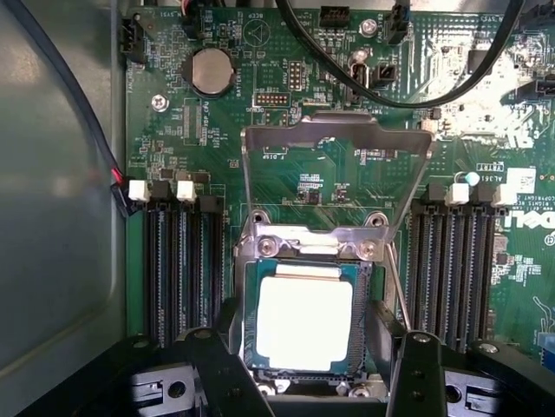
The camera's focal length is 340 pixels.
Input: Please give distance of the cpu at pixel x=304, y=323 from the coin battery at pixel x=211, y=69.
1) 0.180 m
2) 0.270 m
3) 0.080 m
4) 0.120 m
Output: 4
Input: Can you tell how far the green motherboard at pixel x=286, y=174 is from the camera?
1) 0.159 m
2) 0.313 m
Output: 1
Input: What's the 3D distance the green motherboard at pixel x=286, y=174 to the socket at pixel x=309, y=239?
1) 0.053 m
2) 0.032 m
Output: 2
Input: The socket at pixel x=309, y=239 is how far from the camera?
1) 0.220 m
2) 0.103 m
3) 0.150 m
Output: 3
